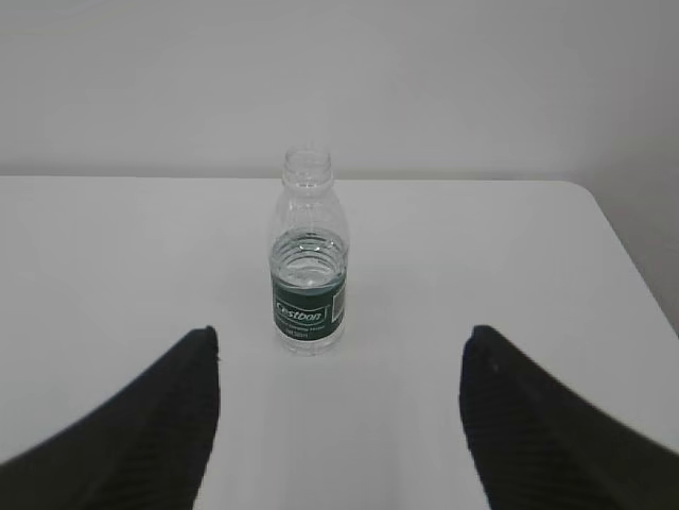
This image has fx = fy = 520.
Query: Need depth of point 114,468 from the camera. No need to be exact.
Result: 3 inches
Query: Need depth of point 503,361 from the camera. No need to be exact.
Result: 4 inches
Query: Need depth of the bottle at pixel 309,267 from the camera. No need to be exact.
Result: 15 inches
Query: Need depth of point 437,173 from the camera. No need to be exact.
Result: 25 inches
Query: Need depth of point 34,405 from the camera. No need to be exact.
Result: 15 inches
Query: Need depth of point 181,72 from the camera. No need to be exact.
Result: 21 inches
